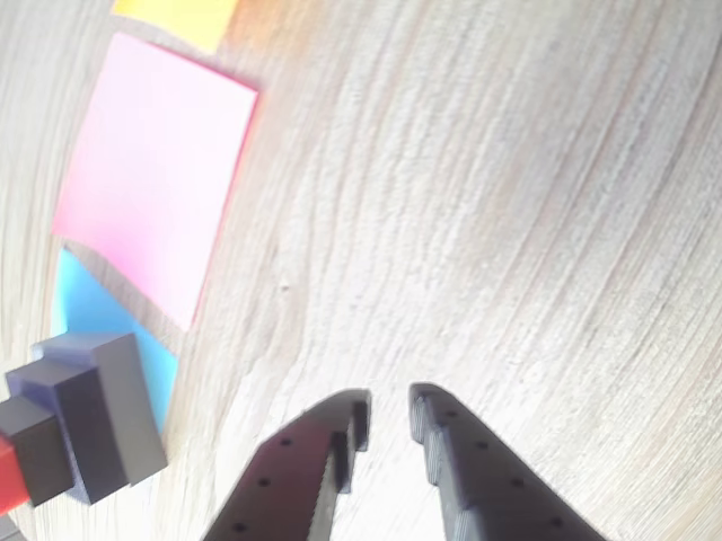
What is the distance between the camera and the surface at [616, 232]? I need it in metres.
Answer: 0.137 metres.
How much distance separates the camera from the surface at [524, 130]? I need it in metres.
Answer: 0.144 metres.
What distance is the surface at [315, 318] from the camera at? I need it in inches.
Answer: 7.7 inches.
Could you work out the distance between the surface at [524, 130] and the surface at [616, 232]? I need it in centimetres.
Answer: 6.9 centimetres.
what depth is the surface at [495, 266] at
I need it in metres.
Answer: 0.156 metres.
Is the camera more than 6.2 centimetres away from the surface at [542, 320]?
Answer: Yes.
